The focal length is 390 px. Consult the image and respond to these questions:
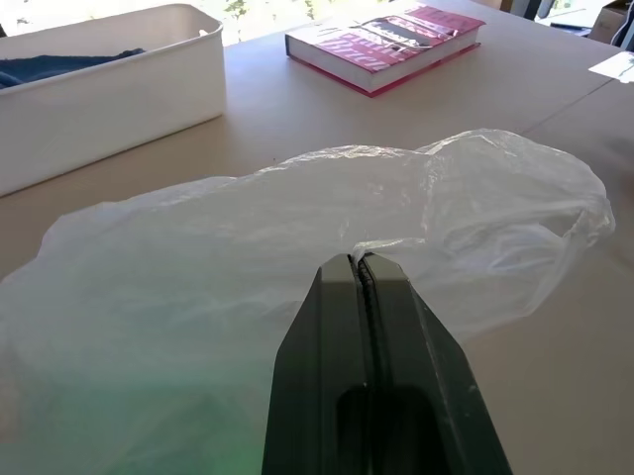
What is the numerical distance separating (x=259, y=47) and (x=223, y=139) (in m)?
0.244

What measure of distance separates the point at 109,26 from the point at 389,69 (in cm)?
30.6

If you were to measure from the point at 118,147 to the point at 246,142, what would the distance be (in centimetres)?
12.3

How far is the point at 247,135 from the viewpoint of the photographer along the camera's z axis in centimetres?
41.3

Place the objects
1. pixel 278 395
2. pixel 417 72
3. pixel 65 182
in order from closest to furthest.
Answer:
1. pixel 278 395
2. pixel 65 182
3. pixel 417 72

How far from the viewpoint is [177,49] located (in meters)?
0.356

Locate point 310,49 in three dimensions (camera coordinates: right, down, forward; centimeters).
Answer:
(-0.6, -24.9, 51.1)

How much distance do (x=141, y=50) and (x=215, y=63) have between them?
0.258ft

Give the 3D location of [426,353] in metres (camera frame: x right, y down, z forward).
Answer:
(0.017, 0.018, 0.061)

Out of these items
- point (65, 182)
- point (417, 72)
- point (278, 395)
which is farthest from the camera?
point (417, 72)

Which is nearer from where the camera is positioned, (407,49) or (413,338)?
(413,338)

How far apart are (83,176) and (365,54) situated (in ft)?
1.126

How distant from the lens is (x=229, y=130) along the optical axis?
42.1 cm

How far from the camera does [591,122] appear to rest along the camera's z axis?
41.9 cm

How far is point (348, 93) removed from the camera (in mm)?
474

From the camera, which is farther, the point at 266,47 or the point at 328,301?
the point at 266,47

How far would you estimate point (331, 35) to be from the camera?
0.525 meters

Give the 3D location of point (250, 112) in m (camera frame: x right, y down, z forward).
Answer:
(-0.074, -0.145, 0.445)

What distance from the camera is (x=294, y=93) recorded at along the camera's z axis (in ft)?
1.560

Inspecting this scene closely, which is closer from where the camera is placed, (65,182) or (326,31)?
(65,182)

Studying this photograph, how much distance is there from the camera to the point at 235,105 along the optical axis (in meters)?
0.458

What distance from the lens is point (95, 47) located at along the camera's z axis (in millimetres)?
397

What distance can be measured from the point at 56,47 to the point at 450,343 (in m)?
0.465
